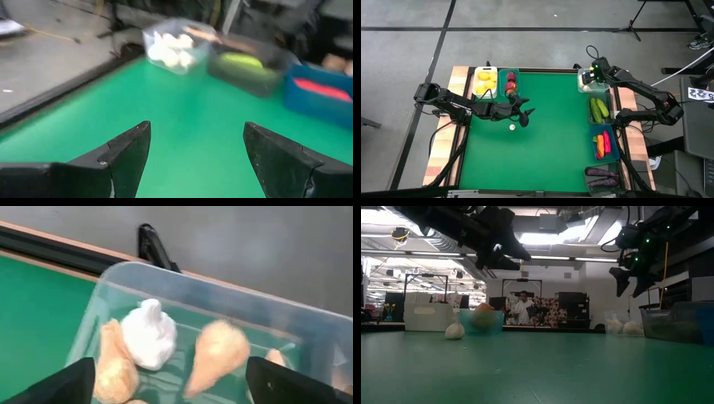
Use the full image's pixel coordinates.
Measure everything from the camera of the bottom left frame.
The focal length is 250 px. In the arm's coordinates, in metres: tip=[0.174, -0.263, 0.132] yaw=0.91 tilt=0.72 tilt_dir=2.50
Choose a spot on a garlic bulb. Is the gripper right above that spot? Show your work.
Garlic bulb: at (217, 354)
Going straight down, the gripper lands at: (158, 396)
Error right in the image: about 0.047 m
Error up in the image: about 0.029 m
Image right, in the arm's axes = (cos(yaw), sin(yaw)) = (cos(0.91), sin(0.91)) = (0.614, 0.790)
Image up, in the arm's axes = (-sin(yaw), cos(yaw)) = (-0.790, 0.614)
Move = error right * image right + error up * image up = 0.047 * (0.614, 0.790) + 0.029 * (-0.790, 0.614) = (0.006, 0.055) m
Goal = tip + move = (0.174, -0.263) + (0.006, 0.055) = (0.180, -0.208) m
Length of the move = sqrt(0.006^2 + 0.055^2) = 0.055 m
Lined up (within 0.02 m)? 0.055 >= 0.02, so no
